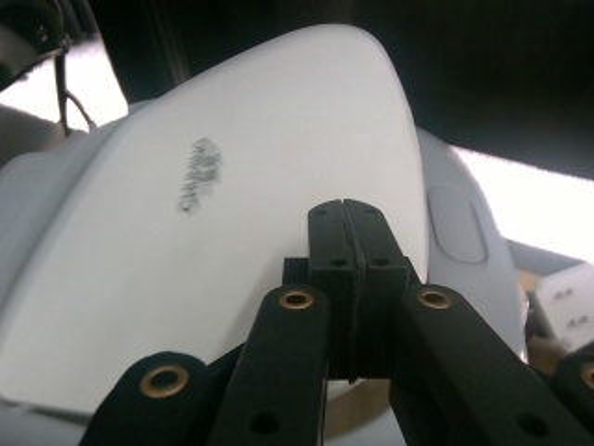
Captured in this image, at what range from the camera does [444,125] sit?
1.212 m

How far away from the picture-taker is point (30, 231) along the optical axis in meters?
0.162

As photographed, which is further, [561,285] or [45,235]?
[561,285]

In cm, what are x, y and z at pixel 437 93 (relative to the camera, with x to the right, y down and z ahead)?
(40.4, -37.1, 114.7)

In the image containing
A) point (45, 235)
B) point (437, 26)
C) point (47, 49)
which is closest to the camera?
point (45, 235)

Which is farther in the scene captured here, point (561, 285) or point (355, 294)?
point (561, 285)

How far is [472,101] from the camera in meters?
1.118

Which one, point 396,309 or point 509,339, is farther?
point 509,339

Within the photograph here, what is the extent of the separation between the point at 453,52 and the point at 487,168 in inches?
14.27

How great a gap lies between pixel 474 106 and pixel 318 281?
1210mm

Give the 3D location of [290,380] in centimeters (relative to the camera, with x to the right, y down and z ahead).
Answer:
(-0.1, 2.2, 5.6)

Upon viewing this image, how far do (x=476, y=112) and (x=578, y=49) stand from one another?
27.7cm

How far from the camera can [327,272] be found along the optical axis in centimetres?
7.9

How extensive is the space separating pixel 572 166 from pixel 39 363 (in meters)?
1.325

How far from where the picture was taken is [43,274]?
0.150m

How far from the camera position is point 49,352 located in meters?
0.132

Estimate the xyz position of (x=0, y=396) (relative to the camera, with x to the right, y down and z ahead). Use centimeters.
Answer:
(-8.9, 5.2, 12.1)

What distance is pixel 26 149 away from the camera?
0.848 m

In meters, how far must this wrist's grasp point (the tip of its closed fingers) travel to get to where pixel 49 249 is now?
0.117

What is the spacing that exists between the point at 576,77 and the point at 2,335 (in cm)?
119.7

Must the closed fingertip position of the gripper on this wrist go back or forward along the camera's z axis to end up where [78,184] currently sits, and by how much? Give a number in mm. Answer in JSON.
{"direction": "forward", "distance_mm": 62}

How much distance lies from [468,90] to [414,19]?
0.242m

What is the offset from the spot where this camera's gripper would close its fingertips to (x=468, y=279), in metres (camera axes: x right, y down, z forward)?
(0.050, 0.014, 0.032)

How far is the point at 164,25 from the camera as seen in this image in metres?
1.181

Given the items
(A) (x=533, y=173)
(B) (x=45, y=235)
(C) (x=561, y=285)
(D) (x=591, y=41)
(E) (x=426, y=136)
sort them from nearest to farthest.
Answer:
(B) (x=45, y=235) → (E) (x=426, y=136) → (C) (x=561, y=285) → (D) (x=591, y=41) → (A) (x=533, y=173)

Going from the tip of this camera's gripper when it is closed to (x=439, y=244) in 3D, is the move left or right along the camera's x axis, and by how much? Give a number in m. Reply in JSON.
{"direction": "right", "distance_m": 0.042}

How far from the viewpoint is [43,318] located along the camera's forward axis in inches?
5.50
